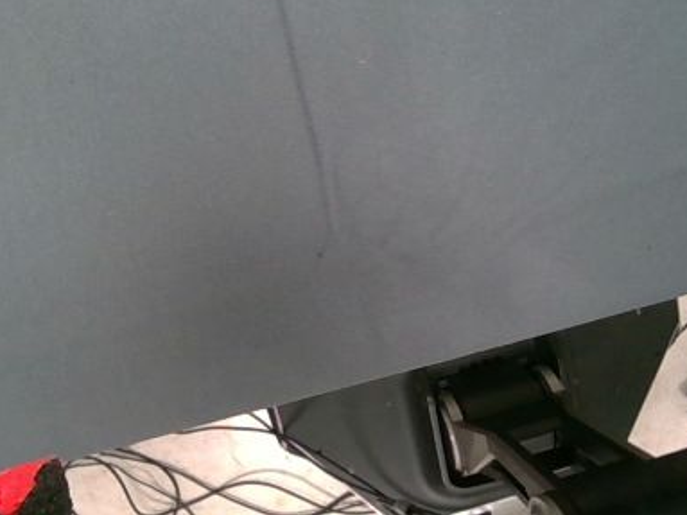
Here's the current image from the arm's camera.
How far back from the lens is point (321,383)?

13.0 inches

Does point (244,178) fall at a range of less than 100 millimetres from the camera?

No

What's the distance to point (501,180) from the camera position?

12.4 inches

